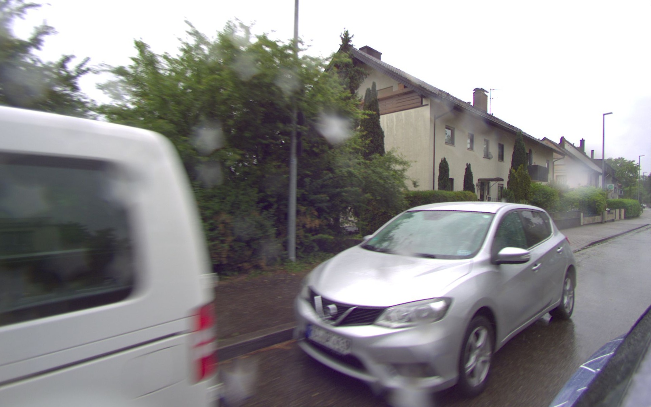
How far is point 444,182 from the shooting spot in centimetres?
1692

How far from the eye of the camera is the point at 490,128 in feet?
75.9

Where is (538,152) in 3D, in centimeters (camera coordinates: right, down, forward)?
(2007, -422, 3110)

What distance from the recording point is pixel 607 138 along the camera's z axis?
27.3 meters

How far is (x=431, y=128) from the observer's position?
57.1ft

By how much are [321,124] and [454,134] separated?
14815 mm

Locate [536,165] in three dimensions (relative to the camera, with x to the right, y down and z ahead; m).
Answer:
(18.03, -2.73, 28.22)

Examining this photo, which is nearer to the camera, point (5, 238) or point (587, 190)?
point (5, 238)

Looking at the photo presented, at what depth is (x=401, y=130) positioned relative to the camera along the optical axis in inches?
734

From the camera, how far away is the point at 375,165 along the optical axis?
9353 millimetres

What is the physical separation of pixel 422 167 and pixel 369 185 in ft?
32.3

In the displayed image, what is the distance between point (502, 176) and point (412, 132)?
27.0 feet

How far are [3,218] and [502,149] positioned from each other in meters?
28.7

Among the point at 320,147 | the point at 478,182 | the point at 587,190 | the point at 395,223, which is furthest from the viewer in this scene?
the point at 587,190

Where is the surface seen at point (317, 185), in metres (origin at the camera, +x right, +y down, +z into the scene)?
(-0.08, -0.35, 8.46)

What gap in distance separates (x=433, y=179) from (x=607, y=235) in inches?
329

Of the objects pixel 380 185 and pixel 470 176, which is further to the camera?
pixel 470 176

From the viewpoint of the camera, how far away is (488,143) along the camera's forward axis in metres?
23.3

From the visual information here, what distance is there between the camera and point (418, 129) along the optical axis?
17.9 m

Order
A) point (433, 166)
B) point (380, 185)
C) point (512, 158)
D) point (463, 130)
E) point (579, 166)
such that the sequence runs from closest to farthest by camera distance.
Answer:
1. point (380, 185)
2. point (433, 166)
3. point (463, 130)
4. point (512, 158)
5. point (579, 166)

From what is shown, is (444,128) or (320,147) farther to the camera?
(444,128)

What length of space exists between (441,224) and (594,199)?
2814cm

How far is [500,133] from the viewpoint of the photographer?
80.0 ft
